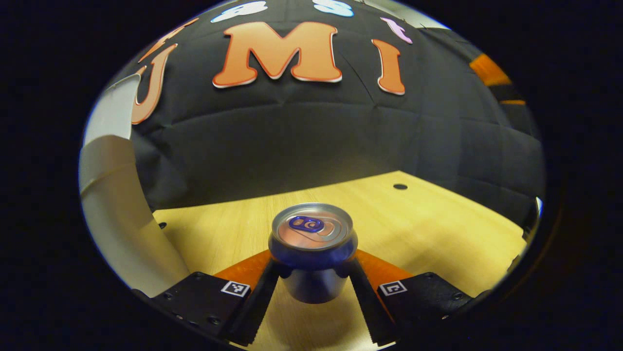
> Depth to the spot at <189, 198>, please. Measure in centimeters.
44.6
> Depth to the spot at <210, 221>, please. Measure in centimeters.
40.5
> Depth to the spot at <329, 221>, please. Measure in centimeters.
10.7
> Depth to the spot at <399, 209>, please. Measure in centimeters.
39.8
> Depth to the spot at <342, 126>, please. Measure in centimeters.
47.9
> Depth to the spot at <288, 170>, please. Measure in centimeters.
51.0
